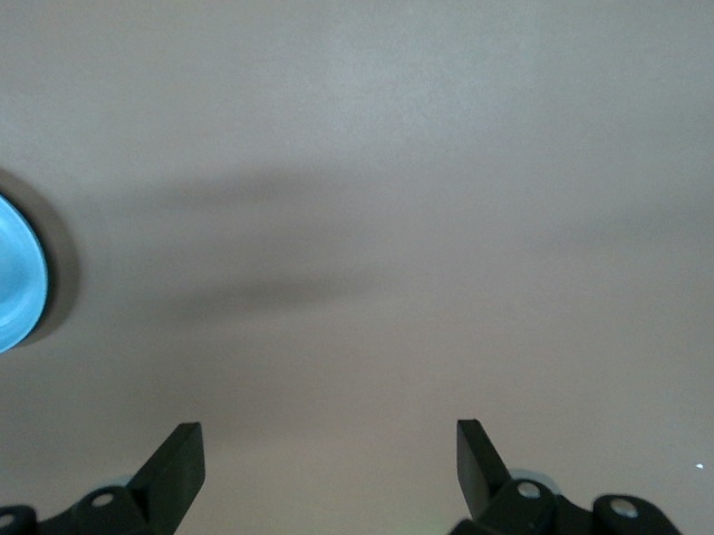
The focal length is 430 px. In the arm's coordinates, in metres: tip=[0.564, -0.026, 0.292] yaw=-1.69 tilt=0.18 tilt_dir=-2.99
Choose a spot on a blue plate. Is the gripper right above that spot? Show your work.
Blue plate: pixel (23, 264)
Where the gripper would land: (331, 245)
Offset right in the picture ~ -0.301 m
Offset up in the picture ~ -0.009 m
Picture right, in the arm's axes = (cos(yaw), sin(yaw)) = (cos(-1.69), sin(-1.69)) = (-0.119, -0.993)
Picture up, in the arm's axes = (-sin(yaw), cos(yaw)) = (0.993, -0.119)
Move = offset right * picture right + offset up * picture up = -0.301 * (-0.119, -0.993) + (-0.009) * (0.993, -0.119) = (0.027, 0.300) m
Goal = tip + move = (0.564, -0.026) + (0.027, 0.300) = (0.591, 0.274) m
Distance to move = sqrt(0.027**2 + 0.300**2) = 0.301 m
Lined up (within 0.02 m)? 0.301 >= 0.02, so no
